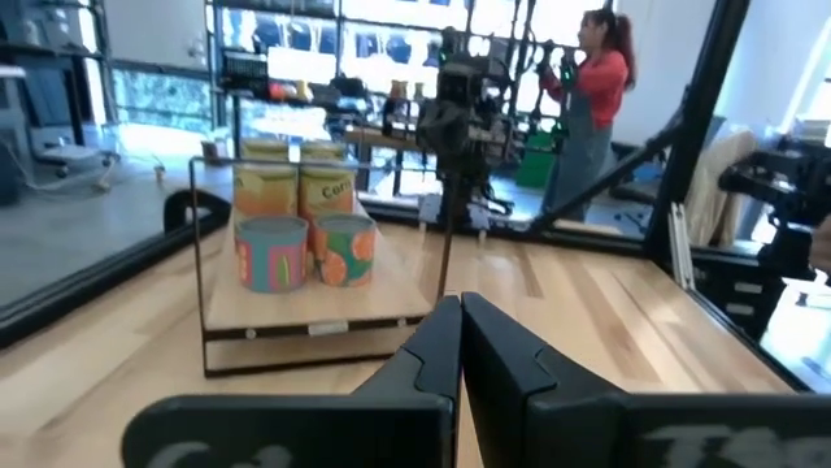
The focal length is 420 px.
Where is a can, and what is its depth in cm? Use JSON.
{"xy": [344, 232], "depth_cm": 41.3}
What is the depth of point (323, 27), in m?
3.585
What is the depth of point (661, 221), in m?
0.717
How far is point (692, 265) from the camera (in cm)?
73.0
